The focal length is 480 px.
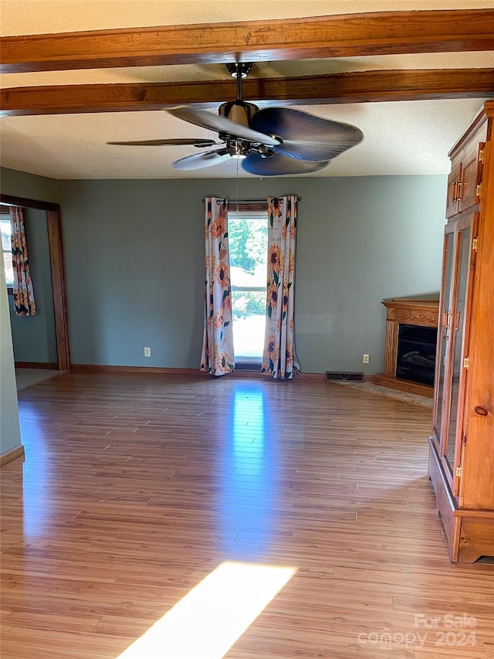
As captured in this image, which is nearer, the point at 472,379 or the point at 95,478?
the point at 472,379

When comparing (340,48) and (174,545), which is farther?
(174,545)

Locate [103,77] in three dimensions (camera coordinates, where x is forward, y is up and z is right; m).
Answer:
(2.66, 1.41, -0.80)

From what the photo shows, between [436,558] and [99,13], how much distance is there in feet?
9.68

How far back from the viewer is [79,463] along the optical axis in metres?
3.52

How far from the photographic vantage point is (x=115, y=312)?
6.17 m

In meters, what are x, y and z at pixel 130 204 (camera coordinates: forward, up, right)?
(5.93, 1.56, -1.46)

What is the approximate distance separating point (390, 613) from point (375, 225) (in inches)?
171

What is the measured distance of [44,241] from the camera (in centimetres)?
623

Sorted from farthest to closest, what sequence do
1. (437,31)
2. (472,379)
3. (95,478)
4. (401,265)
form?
(401,265), (95,478), (472,379), (437,31)

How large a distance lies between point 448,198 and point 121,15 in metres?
2.07

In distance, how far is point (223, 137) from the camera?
2.30 meters

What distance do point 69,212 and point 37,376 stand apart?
213 centimetres

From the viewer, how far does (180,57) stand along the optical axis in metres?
2.14

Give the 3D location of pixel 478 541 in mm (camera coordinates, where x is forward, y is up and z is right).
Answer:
(2354, -1047, 1148)

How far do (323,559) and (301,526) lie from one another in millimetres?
307

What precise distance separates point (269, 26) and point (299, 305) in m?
3.92

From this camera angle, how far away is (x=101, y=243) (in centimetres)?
607

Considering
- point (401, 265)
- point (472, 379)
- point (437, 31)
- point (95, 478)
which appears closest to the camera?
point (437, 31)

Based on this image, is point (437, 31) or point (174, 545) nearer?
point (437, 31)

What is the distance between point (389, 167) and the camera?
4.93 metres

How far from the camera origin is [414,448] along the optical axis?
3771 millimetres

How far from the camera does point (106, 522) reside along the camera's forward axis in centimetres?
274
